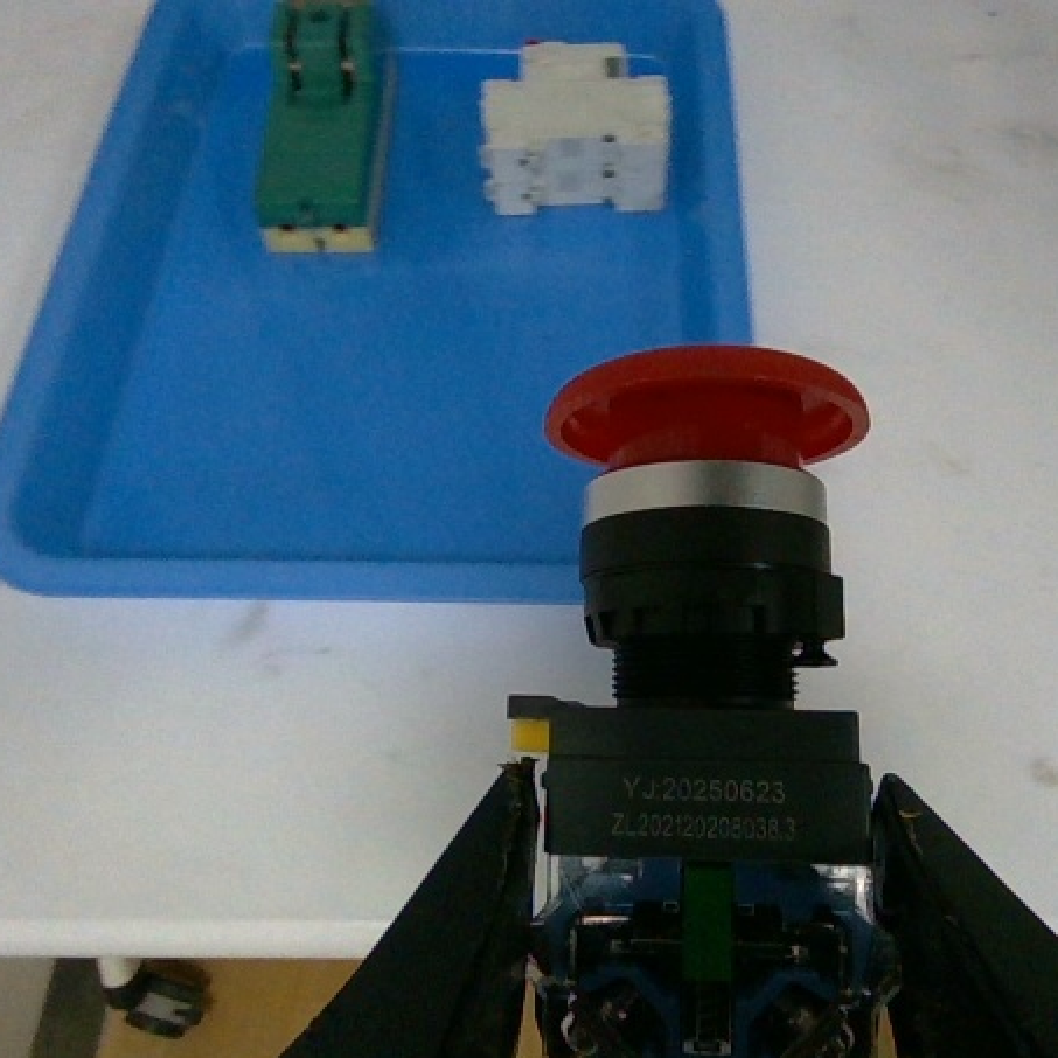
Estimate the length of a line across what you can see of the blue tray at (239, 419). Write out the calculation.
Real size ≈ 26.6 cm
Edges: (45, 301), (746, 301)
Size in pixels = 746 − 45 = 701 px
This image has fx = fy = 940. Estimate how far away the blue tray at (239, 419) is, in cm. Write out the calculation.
Distance = focal length × real size / size in pixels = 940 × 26.6 / 701 = 35.7 cm
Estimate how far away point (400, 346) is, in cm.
38.0
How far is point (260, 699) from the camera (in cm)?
31.7
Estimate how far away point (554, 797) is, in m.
0.09
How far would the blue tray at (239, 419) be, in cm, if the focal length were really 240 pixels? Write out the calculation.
Distance = focal length × real size / size in pixels = 240 × 26.6 / 701 = 9.1 cm
